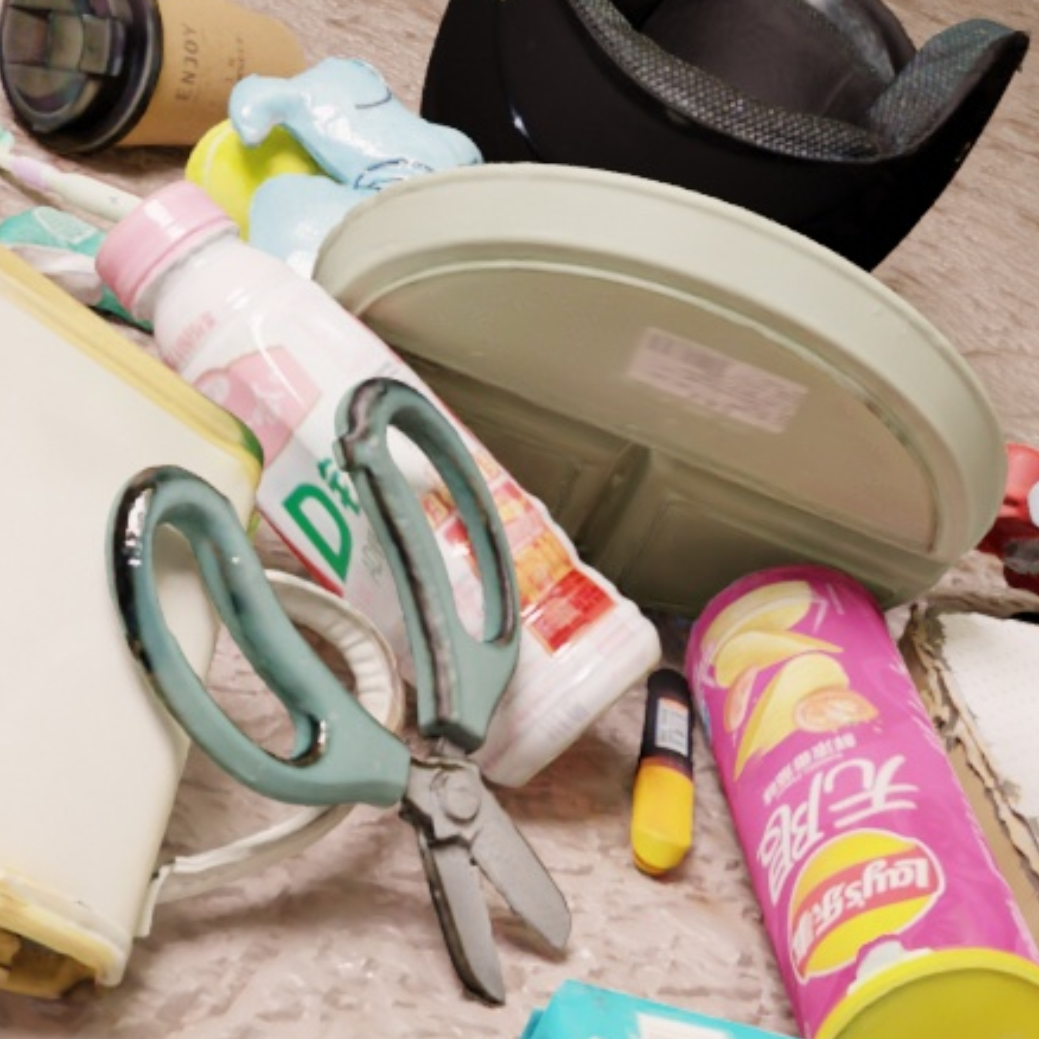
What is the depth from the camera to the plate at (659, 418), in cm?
69.0
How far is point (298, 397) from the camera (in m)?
0.607
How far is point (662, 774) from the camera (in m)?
0.681
